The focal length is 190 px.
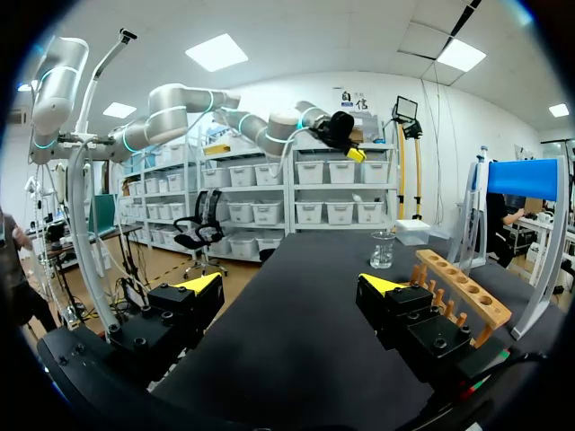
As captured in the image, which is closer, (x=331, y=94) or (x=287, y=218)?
(x=287, y=218)

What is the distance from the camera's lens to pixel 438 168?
1962 mm

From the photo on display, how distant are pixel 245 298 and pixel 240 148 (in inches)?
78.86

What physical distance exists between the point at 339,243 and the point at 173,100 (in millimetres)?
724

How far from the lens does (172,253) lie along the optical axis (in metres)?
2.522

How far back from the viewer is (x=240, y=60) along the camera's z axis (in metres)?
1.782

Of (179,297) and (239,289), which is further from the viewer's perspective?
(239,289)

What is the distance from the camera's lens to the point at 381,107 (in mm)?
2091

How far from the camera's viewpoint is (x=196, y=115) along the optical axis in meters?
2.644

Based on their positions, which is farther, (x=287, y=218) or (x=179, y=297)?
(x=287, y=218)

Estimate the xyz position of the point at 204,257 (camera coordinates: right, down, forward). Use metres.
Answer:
(-1.010, 0.553, 1.999)

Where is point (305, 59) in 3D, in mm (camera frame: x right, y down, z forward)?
(181, -1964, 1908)

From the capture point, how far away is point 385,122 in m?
2.107

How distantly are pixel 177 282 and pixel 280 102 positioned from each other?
262.1 cm

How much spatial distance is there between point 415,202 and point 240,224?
2234mm

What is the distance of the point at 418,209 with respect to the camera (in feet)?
5.785

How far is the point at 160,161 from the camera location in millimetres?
2434

